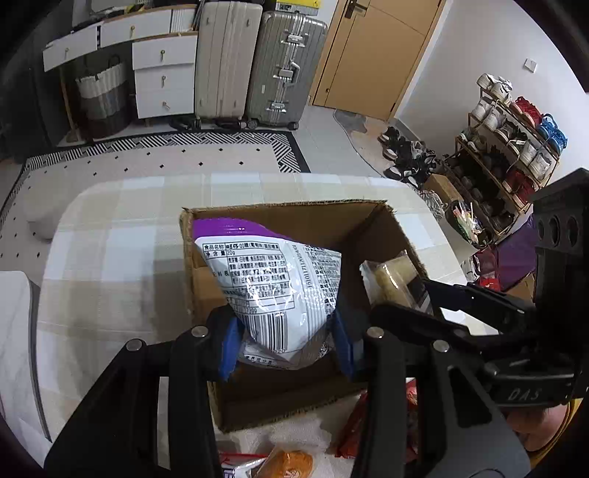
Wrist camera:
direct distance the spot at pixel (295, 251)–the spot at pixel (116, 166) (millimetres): 1444
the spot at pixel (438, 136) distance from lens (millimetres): 1879
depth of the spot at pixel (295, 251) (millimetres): 108
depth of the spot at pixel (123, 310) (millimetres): 248
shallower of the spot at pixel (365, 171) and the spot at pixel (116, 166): spot at pixel (116, 166)
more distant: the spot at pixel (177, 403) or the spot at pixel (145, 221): spot at pixel (145, 221)
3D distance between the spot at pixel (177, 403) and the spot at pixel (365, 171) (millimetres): 1571
